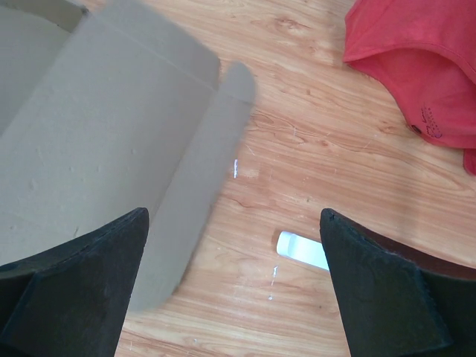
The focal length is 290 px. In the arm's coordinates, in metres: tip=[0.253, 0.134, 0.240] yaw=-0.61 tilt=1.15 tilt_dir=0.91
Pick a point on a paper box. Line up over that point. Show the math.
Paper box: at (120, 122)
Spot straight below the gripper: (208, 240)
Error right in the image ≈ -0.121 m
Error up in the image ≈ 0.150 m
Image right, in the arm's axes = (cos(yaw), sin(yaw)) = (cos(-0.61), sin(-0.61)) = (0.820, -0.573)
Image up, in the arm's axes = (-sin(yaw), cos(yaw)) = (0.573, 0.820)
Move = error right × image right + error up × image up = -0.121 × (0.820, -0.573) + 0.150 × (0.573, 0.820) = (-0.013, 0.192) m
New position = tip + move = (0.253, 0.134) + (-0.013, 0.192) = (0.240, 0.326) m
Length of the move = √((-0.013)² + 0.192²) = 0.192 m
Lined up before the move (within 0.02 m)? 0.192 ≥ 0.02, so no
